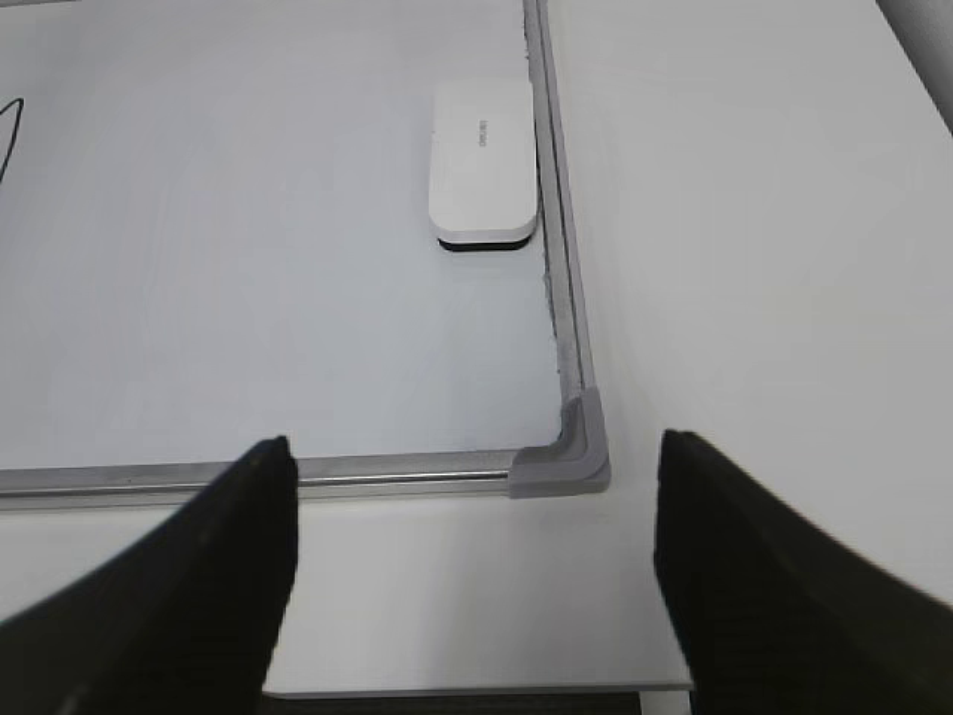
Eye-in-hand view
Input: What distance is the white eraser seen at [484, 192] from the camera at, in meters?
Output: Somewhere near 0.425 meters.
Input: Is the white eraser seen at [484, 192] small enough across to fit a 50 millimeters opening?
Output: no
